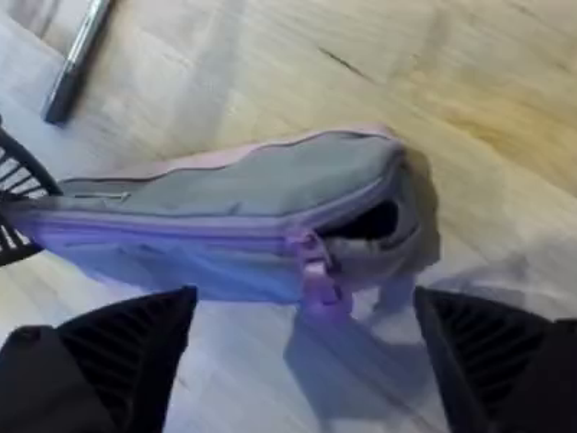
**Question:** I need the length of the bag @ (276, 221).
A) 81 mm
B) 161 mm
**Answer:** B

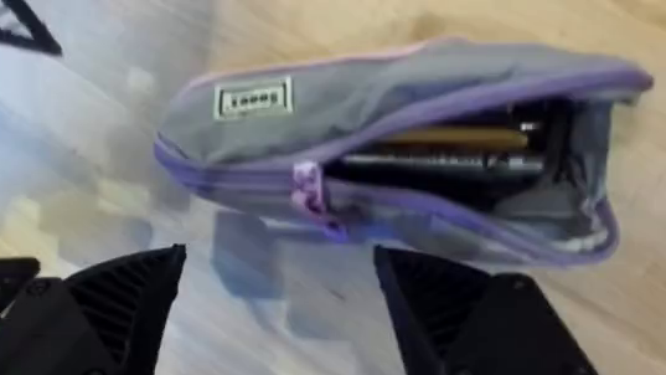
**Question:** I need the length of the small white label @ (257, 98).
A) 39 mm
B) 13 mm
C) 66 mm
D) 23 mm
**Answer:** A

